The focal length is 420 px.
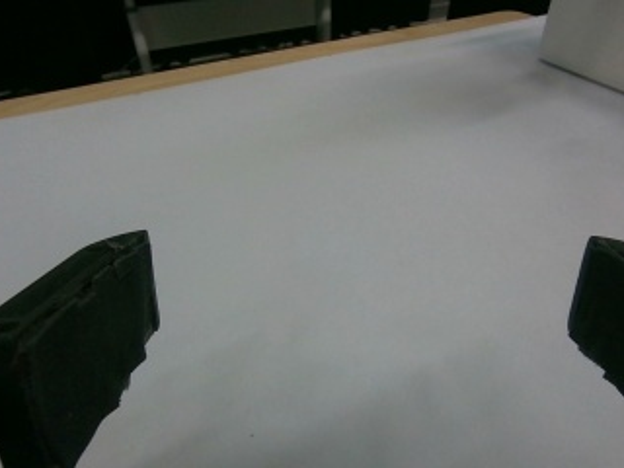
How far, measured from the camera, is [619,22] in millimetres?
355

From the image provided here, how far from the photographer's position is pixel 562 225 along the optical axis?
24.1 centimetres

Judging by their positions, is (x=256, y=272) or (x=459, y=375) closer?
(x=459, y=375)

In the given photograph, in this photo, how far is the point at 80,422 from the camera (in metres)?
0.067

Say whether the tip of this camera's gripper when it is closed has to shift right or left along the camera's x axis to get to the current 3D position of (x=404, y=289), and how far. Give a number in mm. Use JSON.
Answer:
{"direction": "right", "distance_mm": 33}

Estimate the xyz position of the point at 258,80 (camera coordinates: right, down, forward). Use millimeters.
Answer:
(-51, -145, 403)

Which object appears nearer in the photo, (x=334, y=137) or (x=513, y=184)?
(x=513, y=184)

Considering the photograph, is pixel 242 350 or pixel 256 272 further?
pixel 256 272

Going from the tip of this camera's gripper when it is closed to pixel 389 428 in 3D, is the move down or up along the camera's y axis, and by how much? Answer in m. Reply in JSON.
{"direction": "down", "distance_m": 0.064}

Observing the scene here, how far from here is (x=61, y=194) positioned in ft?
0.881

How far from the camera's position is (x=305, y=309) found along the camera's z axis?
7.81 inches

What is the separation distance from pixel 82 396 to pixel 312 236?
0.174m

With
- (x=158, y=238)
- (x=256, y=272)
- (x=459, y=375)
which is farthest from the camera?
(x=158, y=238)

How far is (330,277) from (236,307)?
48 millimetres

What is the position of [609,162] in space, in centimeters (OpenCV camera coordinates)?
(21.0, -5.0, 29.1)

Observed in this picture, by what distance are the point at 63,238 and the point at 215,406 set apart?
0.459 ft

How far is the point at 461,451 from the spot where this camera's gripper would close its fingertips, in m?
0.088

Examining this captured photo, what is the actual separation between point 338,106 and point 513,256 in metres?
0.202

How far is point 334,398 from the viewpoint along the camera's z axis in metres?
0.164

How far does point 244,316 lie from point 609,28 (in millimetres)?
402

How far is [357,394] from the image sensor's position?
165mm

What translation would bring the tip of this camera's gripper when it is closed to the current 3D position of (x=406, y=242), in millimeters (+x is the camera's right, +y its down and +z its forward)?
(39, -3, 118)

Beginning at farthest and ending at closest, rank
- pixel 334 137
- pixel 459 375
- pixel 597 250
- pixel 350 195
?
pixel 334 137
pixel 350 195
pixel 459 375
pixel 597 250

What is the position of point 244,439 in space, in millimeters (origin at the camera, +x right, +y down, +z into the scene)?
(-24, 75, 154)

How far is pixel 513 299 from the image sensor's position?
20.1 centimetres

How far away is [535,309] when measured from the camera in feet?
0.642

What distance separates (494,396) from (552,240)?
0.110 m
